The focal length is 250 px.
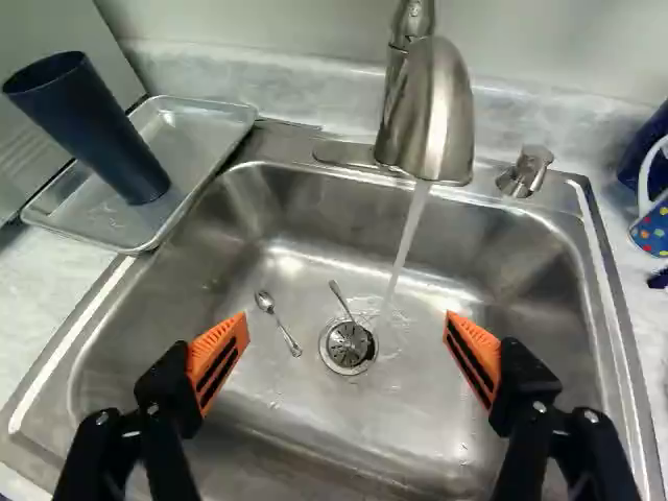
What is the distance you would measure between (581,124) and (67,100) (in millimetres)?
637

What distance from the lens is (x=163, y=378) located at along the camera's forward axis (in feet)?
0.37

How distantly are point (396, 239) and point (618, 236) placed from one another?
0.31 meters

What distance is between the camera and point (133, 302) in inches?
12.13

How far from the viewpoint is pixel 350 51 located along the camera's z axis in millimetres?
377

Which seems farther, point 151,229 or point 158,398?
point 151,229

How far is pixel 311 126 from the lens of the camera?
0.45m

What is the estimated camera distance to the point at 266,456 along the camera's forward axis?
0.36 metres

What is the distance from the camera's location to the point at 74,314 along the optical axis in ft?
0.94

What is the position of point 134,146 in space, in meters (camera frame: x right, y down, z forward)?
(-0.266, -0.147, 0.312)

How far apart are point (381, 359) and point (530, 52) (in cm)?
51.5

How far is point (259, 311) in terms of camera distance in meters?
0.50

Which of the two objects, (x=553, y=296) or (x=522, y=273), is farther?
(x=522, y=273)

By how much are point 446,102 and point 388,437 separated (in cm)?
45.2

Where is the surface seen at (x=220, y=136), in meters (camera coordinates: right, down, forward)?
(-0.214, -0.221, 0.434)

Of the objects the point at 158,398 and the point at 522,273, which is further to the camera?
the point at 522,273

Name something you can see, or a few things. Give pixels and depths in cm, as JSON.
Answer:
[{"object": "faucet", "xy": [432, 115], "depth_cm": 14.7}, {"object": "metal tray", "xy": [198, 125], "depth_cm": 45.5}, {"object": "drain", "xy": [349, 344], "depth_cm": 47.4}, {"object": "dark blue cup", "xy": [93, 129], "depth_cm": 26.7}]

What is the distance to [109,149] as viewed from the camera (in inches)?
11.38
